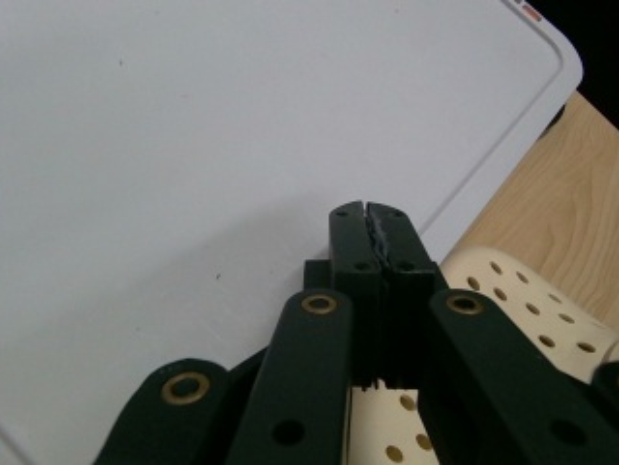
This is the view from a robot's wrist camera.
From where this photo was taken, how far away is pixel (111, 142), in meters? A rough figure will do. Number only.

0.11

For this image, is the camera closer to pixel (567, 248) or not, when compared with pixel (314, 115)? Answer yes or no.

No

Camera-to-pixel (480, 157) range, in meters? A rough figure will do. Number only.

0.14

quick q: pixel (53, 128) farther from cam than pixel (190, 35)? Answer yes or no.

No

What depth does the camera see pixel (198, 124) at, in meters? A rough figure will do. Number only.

0.12

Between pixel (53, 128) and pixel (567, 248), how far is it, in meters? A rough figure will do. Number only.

0.40

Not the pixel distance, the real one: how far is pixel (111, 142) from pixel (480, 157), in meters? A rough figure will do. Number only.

0.11

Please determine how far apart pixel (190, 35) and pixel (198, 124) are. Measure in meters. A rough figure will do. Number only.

0.03

